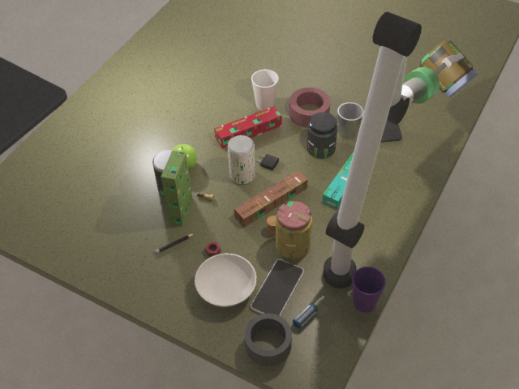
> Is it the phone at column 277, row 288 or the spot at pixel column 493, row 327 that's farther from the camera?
spot at pixel column 493, row 327
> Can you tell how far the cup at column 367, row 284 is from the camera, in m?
1.58
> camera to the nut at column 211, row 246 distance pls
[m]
1.68
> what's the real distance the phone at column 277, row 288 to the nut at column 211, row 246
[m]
0.20
